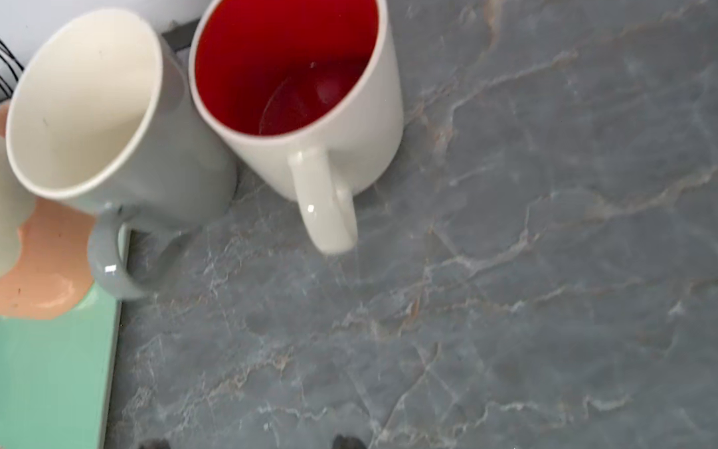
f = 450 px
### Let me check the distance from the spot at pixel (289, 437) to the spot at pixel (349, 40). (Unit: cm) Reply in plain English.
In the real scene, the spot at pixel (289, 437) and the spot at pixel (349, 40) are separated by 18 cm, point to point.

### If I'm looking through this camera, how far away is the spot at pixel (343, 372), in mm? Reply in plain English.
The camera sees the spot at pixel (343, 372) at a depth of 217 mm.

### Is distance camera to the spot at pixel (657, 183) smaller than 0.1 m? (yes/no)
no

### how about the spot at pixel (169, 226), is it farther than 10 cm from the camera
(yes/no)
yes

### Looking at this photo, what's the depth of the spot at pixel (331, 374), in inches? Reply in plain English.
From the lens, the spot at pixel (331, 374) is about 9 in away.

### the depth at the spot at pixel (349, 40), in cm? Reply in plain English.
The camera is separated from the spot at pixel (349, 40) by 23 cm.

